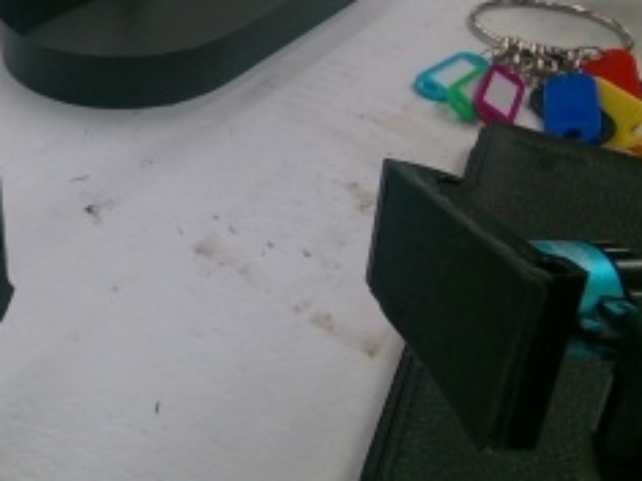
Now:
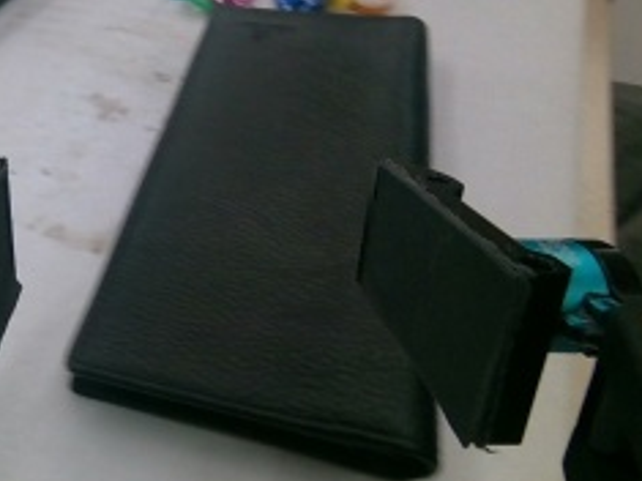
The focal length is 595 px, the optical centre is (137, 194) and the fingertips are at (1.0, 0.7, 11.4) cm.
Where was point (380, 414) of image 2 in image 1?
out of view
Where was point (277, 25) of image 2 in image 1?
[565, 155]
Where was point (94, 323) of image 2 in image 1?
[401, 442]
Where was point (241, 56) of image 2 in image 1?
[529, 180]
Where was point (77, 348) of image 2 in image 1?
[385, 465]
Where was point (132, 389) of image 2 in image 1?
out of view
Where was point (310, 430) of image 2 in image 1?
out of view
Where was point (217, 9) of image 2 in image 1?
[480, 121]
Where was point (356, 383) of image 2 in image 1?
out of view
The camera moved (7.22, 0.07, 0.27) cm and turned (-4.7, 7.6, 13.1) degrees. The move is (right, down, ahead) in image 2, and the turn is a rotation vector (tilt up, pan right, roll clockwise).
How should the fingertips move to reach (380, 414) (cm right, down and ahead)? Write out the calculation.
Same point in image 1: out of view, so can't triangulate
Estimated depth ≈ 14.1 cm
Right of the camera = (x - centre x) · depth / focal length = (380 - 137) · 14.1 / 595 = 5.8 cm
Down from the camera = (y - centre y) · depth / focal length = (414 - 194) · 14.1 / 595 = 5.2 cm
Offset = (right, down, depth) - fingertips = (5.8, 5.2, 14.1) - (1.0, 0.7, 11.4) = (4.8, 4.5, 2.7) cm
If I closed now, would that point be between the fingertips? no
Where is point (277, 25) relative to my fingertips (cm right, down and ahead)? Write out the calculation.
Same point in image 1: (565, 155)
Lens distortion: small
With the camera's turn undone = (565, 155) rotated by (4.7, -7.6, -13.1) degrees = (437, 29)
Parallax in x = 437 - 277 = 160 px
Pixels from centre = 437 - 137 = 300 px
Depth = (focal length · move right - pixels from centre · move ahead) / parallax = (595 · 7.22 - 300 · 0.27) / 160 = (4295.9 - 81) / 160 = 4214.9 / 160 = 26.3 cm
Right of the camera = (x - centre x) · depth / focal length = (277 - 137) · 26.3 / 595 = 6.2 cm
Down from the camera = (y - centre y) · depth / focal length = (25 - 194) · 26.3 / 595 = -7.5 cm
Offset = (right, down, depth) - fingertips = (6.2, -7.5, 26.3) - (1.0, 0.7, 11.4) = (5.2, -8.2, 14.9) cm
If I closed now, would that point be between the fingertips? no
